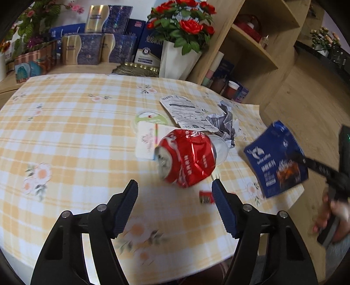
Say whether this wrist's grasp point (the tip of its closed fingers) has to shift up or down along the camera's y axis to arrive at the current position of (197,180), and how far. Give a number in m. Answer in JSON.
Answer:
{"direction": "down", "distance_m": 0.021}

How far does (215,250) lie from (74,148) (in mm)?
287

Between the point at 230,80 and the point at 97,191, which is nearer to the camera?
the point at 97,191

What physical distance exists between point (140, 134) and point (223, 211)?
18.3cm

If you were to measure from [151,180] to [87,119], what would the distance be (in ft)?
0.604

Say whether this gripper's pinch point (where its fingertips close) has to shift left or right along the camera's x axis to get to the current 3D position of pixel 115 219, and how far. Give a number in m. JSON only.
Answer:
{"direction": "left", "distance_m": 0.033}

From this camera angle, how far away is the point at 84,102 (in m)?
0.264

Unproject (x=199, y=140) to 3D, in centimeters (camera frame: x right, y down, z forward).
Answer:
(3.8, -0.8, 20.4)

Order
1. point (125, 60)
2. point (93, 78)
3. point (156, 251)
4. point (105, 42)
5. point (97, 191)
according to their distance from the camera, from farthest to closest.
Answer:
point (125, 60)
point (105, 42)
point (93, 78)
point (97, 191)
point (156, 251)

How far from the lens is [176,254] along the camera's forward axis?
0.460 ft

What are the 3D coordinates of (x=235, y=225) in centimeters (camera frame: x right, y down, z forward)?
(3.5, 4.6, 6.2)

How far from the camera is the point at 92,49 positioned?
0.424 m

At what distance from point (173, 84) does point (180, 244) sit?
20.09 inches

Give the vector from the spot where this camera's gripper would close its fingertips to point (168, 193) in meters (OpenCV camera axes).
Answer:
(-0.009, 0.039, 0.073)

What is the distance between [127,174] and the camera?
199mm

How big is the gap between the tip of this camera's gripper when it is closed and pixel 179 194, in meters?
0.090

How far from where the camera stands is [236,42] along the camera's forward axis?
61.7 cm

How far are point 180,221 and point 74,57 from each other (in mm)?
779

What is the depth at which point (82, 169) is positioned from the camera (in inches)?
6.76

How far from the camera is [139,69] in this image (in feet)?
1.903

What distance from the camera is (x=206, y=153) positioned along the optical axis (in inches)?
8.02

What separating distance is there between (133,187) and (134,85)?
382 millimetres

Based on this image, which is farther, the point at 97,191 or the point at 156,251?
the point at 97,191

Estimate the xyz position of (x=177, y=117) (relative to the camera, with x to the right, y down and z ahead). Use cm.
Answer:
(0.7, -6.4, 29.9)

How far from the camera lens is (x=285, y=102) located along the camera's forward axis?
0.583 metres

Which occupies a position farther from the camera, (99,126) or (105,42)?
(105,42)

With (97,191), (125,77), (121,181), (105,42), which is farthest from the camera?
(105,42)
